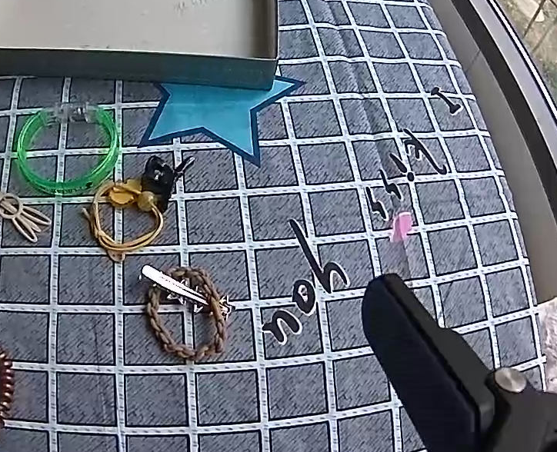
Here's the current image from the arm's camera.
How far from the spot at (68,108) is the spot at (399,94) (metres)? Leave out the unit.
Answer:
0.271
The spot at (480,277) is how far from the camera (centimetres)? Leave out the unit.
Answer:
33.4
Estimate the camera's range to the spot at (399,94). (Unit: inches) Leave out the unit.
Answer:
15.2
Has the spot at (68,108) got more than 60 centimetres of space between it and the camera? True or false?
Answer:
false
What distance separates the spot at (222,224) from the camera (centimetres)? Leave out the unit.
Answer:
31.9
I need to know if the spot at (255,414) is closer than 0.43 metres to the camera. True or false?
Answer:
true
